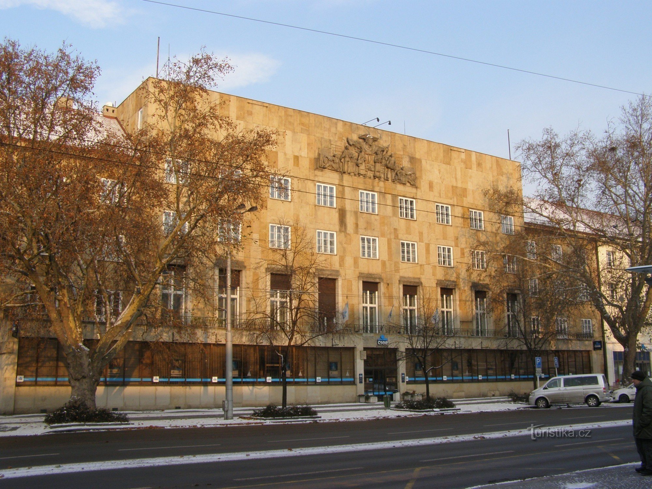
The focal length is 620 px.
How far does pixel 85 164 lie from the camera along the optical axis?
25.1 m

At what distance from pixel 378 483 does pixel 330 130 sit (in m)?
38.0

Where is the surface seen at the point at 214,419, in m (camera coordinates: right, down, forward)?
(-5.33, 8.31, 29.61)

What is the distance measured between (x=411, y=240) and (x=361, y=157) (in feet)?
25.3

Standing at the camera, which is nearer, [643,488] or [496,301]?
[643,488]

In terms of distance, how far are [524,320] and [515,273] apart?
473 centimetres

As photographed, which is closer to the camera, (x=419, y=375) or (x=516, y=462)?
(x=516, y=462)

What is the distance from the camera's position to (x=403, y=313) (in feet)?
157

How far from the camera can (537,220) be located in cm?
5544

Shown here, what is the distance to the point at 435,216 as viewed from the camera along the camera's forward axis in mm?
51438

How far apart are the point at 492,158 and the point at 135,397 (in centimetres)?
3786

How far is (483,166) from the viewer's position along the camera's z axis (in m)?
56.1

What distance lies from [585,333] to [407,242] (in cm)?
2346

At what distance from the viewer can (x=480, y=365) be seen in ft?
169

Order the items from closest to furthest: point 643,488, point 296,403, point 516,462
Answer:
1. point 643,488
2. point 516,462
3. point 296,403

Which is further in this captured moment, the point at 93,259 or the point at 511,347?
the point at 511,347

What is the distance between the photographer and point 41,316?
95.7 ft

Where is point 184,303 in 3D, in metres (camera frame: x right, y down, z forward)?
(-8.57, 3.59, 37.72)

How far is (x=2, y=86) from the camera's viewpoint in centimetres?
2459

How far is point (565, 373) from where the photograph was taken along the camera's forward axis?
57688 millimetres

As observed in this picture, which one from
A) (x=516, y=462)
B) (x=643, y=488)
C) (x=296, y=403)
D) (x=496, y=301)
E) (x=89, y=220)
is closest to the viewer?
(x=643, y=488)

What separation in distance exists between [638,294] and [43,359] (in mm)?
40067

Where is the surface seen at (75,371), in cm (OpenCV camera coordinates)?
(-1041, 527, 2583)
